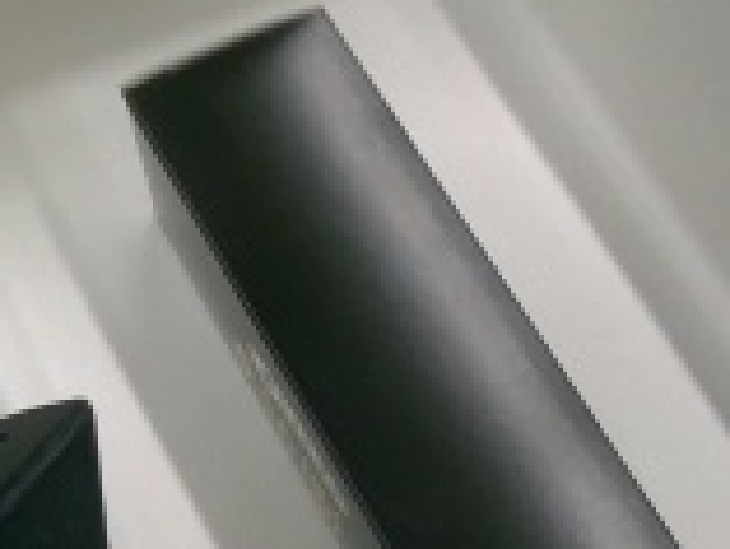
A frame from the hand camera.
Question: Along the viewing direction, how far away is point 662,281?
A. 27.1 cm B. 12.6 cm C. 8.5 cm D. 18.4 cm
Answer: A.

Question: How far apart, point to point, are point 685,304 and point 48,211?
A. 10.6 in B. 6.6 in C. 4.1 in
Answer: B.

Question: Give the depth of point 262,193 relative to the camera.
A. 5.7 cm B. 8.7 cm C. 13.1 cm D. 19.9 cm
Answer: D.

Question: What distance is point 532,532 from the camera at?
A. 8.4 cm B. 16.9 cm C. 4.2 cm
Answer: B.

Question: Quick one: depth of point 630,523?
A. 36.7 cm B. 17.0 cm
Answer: B.

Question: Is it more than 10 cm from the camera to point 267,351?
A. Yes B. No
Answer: A.

